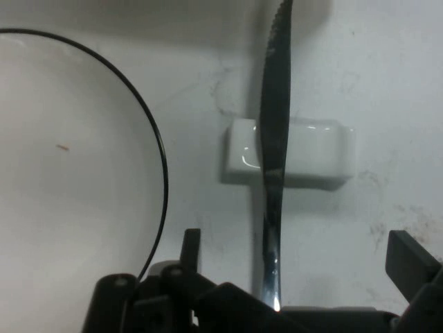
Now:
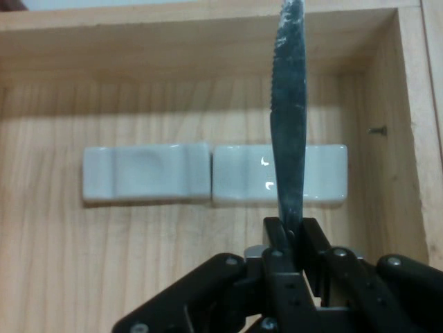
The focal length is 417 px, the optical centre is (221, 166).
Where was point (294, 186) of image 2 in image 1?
moved
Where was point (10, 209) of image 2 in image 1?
out of view
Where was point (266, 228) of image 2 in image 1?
on the gripper
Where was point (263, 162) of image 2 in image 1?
out of view
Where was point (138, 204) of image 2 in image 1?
out of view
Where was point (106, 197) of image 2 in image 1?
out of view
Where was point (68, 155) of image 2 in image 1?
out of view
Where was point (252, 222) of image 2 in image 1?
out of view
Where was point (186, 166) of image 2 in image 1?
out of view
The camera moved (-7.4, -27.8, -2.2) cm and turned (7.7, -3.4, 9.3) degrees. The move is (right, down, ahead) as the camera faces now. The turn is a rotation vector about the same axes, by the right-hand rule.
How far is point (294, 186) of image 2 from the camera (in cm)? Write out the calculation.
In image 1: it moved, so can't triangulate
Depth by eye ≈ 17.2 cm
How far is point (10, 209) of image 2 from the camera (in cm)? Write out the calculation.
In image 1: out of view, so can't triangulate
Depth by eye ≈ 36.7 cm
